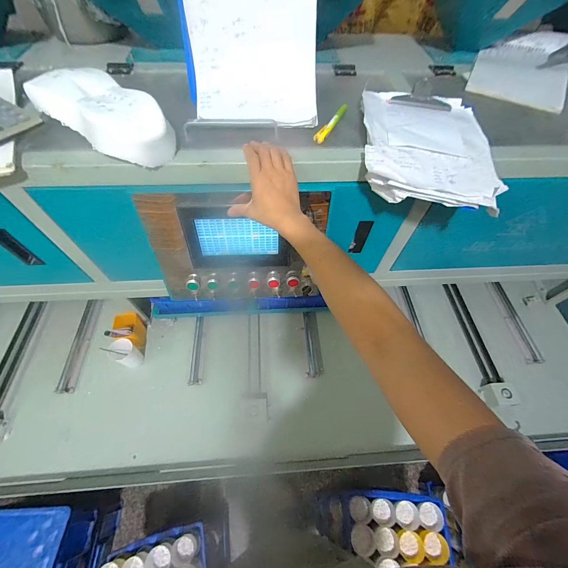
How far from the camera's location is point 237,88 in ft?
1.551

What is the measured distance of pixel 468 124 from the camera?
0.493 m

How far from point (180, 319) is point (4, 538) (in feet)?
2.611

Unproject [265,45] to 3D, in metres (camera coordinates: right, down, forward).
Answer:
(-0.030, -0.396, 0.454)

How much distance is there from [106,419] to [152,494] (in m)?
0.550

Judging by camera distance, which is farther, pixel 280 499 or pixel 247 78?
pixel 280 499

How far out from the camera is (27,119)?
1.423 ft

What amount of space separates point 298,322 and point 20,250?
0.721 meters

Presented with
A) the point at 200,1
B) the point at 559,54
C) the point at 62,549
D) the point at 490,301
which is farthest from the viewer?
the point at 490,301

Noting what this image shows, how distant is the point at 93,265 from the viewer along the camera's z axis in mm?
627

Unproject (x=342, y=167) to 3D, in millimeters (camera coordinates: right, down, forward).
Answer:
(100, -197, 462)

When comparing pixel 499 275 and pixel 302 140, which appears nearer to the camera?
pixel 302 140

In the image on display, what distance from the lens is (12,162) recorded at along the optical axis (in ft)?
1.315

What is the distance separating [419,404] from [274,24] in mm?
580

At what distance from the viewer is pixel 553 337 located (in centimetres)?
91.8

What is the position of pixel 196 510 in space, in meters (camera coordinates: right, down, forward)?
(-0.329, 0.850, 1.026)

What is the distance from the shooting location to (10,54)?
59.2cm

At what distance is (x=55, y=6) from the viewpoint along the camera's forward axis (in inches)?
22.08

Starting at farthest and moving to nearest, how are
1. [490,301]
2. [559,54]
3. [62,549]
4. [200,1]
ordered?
[490,301]
[62,549]
[559,54]
[200,1]

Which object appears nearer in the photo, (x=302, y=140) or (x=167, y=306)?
(x=302, y=140)

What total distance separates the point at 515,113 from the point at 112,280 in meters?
0.973

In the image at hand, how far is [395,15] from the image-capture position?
4.072 ft

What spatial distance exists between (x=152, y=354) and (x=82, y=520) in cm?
50.0
